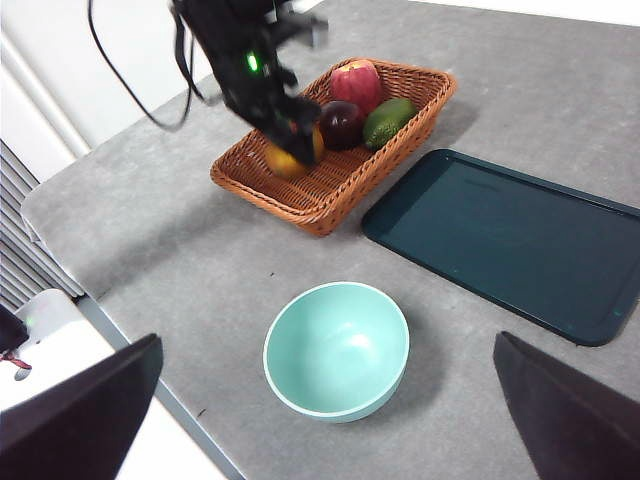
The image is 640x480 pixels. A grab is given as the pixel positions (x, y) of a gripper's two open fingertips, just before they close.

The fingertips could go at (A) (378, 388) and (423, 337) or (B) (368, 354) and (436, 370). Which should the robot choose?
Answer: B

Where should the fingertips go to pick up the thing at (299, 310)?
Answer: [[266, 398], [338, 363]]

